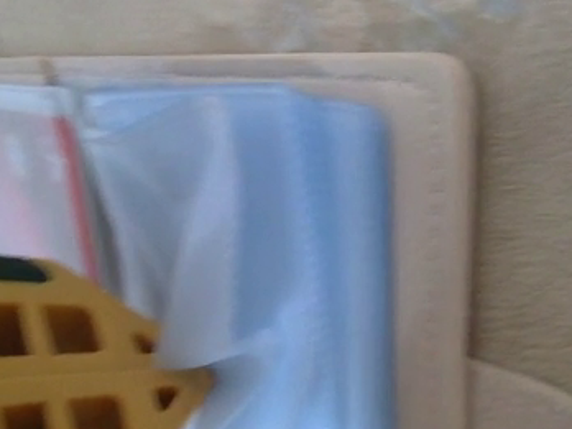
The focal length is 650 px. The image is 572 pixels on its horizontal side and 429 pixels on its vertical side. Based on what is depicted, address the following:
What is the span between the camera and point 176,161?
4.72 inches

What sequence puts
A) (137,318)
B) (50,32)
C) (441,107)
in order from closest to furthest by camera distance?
(441,107) → (137,318) → (50,32)

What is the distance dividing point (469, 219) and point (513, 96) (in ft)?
0.056

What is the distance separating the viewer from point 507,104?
0.078m

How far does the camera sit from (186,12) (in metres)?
0.114

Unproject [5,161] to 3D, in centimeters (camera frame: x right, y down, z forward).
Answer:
(-7.6, -1.4, 17.9)

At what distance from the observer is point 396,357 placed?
0.100m

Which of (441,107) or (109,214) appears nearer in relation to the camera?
(441,107)

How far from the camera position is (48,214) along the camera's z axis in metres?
0.169

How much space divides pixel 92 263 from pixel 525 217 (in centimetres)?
11.1

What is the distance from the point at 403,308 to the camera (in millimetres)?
96

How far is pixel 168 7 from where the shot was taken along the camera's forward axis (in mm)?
117

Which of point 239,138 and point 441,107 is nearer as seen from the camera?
point 441,107

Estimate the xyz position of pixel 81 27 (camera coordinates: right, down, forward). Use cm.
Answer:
(-4.2, -3.9, 13.8)

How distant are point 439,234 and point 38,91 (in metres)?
0.110

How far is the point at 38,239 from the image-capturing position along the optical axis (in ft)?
0.582

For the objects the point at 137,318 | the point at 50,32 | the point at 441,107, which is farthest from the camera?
the point at 50,32

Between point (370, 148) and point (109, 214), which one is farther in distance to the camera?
point (109, 214)

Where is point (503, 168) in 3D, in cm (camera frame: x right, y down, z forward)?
(2.7, -0.6, 8.0)

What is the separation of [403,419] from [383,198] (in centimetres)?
3.7

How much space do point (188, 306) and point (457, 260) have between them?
52mm

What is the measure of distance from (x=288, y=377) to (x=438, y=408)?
2.6 cm

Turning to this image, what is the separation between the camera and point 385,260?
0.094 metres
